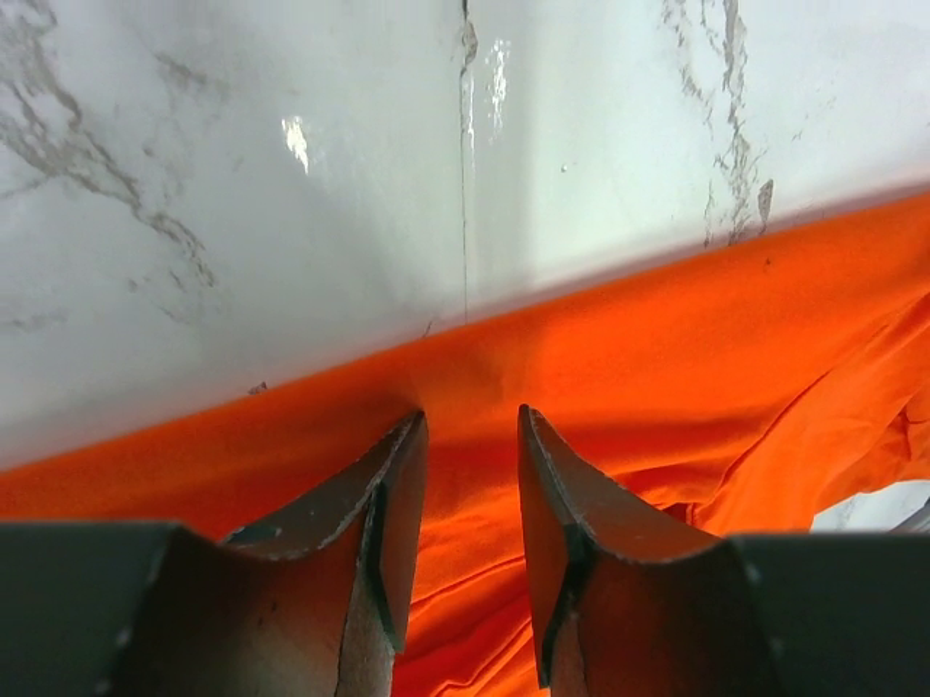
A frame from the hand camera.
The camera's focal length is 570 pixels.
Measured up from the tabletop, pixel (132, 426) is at 0 centimetres.
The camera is 11 centimetres above the tabletop.
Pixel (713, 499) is 2 centimetres above the tabletop.
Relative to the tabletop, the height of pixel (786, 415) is 2 centimetres.
